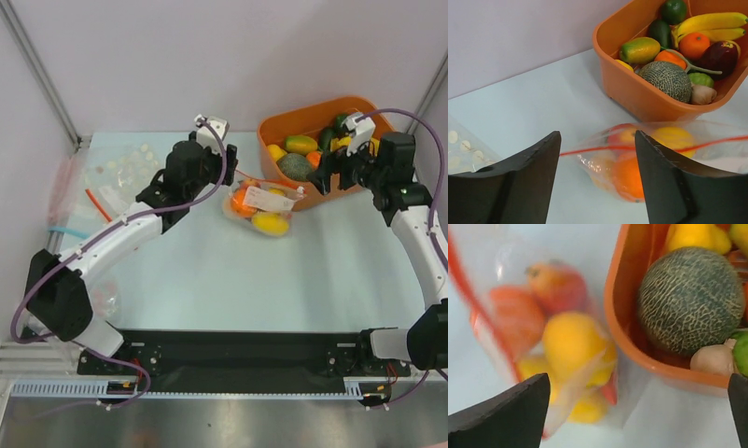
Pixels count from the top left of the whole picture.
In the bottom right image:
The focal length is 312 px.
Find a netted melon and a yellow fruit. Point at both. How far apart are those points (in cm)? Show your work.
Netted melon: at (689, 300), depth ≈ 30.5 cm
Yellow fruit: at (573, 343), depth ≈ 29.9 cm
Offset across the image ≈ 11.9 cm
Depth offset = 30.5 − 29.9 = 0.6 cm
Distance = √(offset across the image² + depth offset²) = √(11.9² + 0.6²) = 11.9 cm
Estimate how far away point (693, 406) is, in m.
0.399
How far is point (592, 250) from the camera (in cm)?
51.3
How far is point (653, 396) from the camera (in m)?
0.410
